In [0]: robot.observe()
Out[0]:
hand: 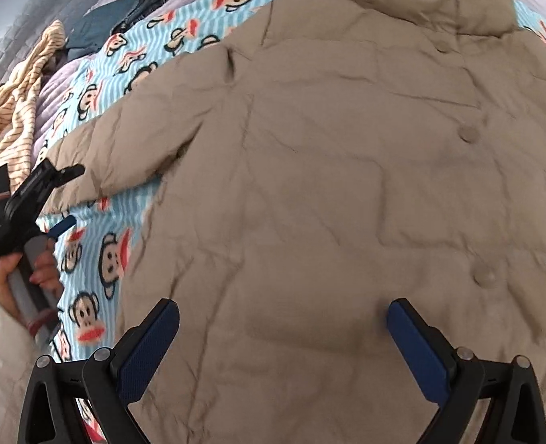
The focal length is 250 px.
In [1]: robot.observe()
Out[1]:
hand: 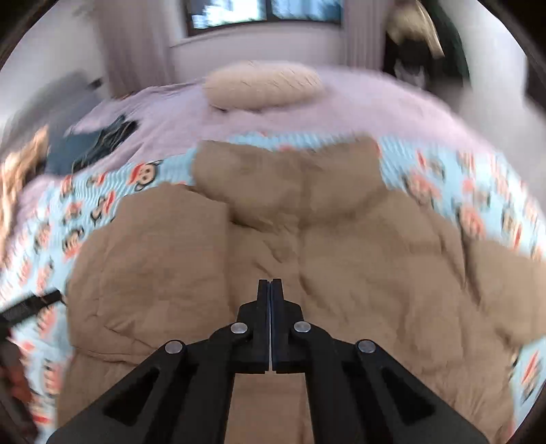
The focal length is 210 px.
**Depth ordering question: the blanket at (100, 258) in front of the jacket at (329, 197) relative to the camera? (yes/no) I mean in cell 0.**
no

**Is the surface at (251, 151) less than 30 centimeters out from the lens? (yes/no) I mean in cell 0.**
yes

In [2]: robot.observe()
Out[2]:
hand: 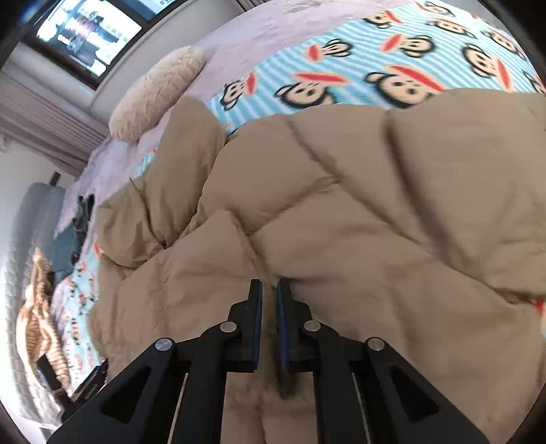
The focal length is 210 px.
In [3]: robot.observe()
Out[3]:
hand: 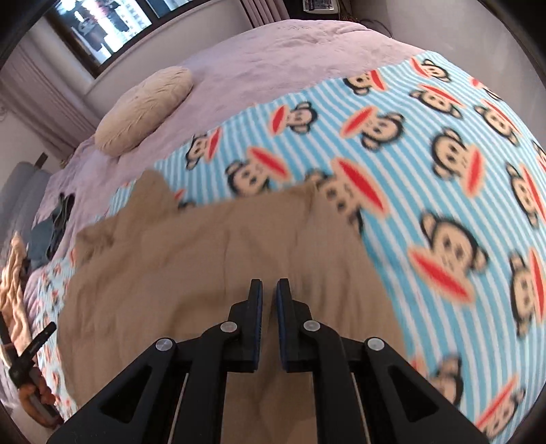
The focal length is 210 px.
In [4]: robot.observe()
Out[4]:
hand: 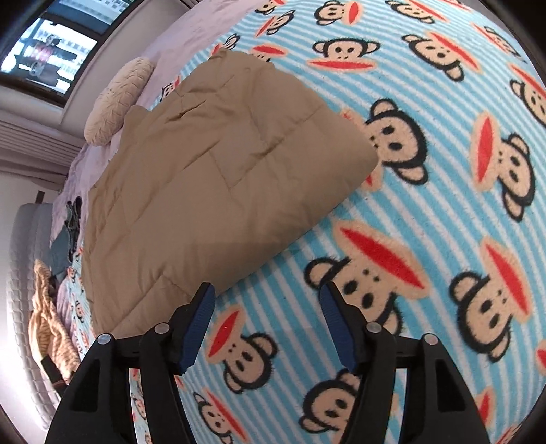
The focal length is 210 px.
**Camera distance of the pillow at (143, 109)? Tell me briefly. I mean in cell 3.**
Estimated at 38.2 centimeters.

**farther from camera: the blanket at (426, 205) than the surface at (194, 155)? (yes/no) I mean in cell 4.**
no

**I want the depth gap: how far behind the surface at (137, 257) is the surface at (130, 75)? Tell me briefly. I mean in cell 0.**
By about 10.9 centimeters.

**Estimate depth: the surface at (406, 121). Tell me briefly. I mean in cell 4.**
12.8 centimeters from the camera.

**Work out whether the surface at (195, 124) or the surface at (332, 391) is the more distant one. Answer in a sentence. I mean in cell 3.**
I'd go with the surface at (195, 124).

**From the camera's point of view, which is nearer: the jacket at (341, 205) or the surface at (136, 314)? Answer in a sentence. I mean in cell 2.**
The nearer one is the jacket at (341, 205).

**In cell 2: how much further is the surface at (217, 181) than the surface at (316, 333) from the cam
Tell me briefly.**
Close to 7.9 centimeters.

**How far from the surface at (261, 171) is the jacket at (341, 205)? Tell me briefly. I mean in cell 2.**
Around 5.8 centimeters.

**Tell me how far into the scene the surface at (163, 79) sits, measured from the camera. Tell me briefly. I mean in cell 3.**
39.4 centimeters, roughly.

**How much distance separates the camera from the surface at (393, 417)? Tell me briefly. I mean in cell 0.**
Around 9.8 centimeters.

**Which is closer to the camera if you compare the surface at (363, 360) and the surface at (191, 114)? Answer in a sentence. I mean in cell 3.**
The surface at (363, 360) is nearer.

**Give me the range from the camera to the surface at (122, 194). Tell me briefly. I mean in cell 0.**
Roughly 26.1 centimeters.

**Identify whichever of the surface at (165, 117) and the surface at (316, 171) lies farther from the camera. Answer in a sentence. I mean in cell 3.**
The surface at (165, 117), it's more distant.

